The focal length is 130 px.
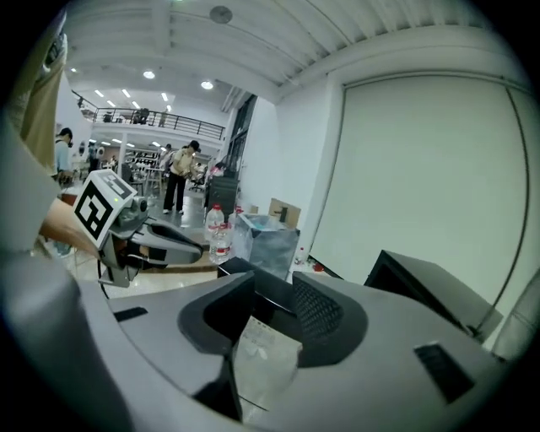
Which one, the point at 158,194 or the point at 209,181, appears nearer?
the point at 209,181

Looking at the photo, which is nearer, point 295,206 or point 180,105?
point 295,206

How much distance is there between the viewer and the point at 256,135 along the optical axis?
8.093 ft

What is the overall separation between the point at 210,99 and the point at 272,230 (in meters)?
6.724

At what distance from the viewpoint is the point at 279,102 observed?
1.841 metres

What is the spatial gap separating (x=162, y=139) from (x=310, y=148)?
20.517 feet

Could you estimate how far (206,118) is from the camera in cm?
461.2

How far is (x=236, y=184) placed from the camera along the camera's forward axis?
230.0cm

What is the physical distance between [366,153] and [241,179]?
2.567m

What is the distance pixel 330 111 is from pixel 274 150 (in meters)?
0.970

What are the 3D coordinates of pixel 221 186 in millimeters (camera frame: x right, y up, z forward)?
(-888, 434, 2120)

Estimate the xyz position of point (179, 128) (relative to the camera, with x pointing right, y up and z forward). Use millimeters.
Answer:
(-4016, 3549, 4220)

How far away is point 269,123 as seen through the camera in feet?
6.734

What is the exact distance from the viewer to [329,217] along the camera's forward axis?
4.149 ft

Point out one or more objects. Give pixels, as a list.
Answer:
- white label [264, 362]

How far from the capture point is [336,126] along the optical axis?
1155 mm

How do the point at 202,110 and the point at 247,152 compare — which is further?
the point at 202,110

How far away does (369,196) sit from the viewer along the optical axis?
93.3 cm
